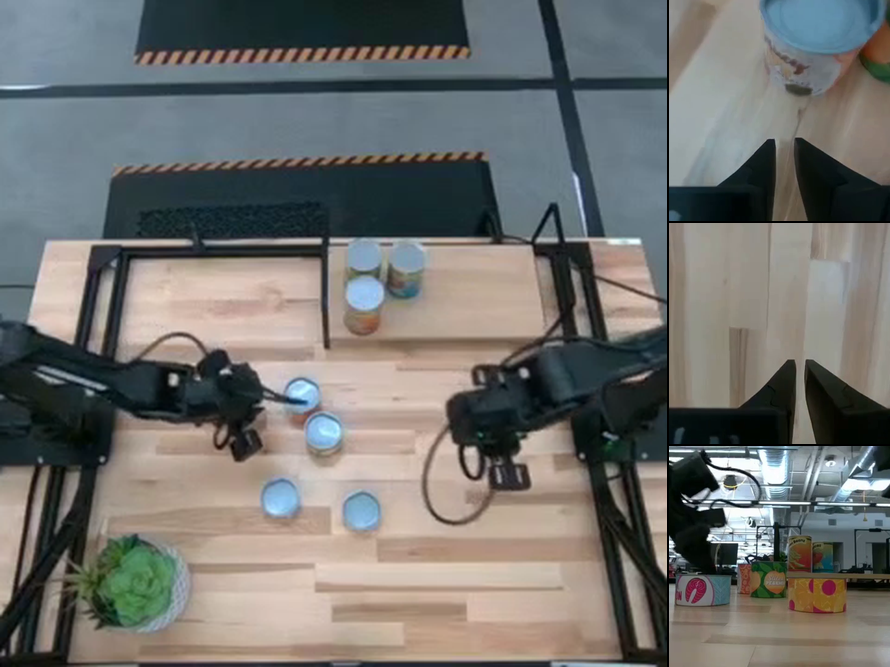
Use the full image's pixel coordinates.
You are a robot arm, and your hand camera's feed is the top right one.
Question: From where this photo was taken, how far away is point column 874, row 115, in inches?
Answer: 5.8 inches

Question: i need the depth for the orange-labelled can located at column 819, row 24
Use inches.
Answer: 4.3 inches

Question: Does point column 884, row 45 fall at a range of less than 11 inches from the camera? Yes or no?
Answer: yes

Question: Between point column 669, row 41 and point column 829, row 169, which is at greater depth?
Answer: point column 669, row 41

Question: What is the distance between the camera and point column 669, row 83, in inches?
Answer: 5.9 inches

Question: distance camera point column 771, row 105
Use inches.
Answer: 5.8 inches

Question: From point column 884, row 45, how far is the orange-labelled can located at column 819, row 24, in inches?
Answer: 2.0 inches

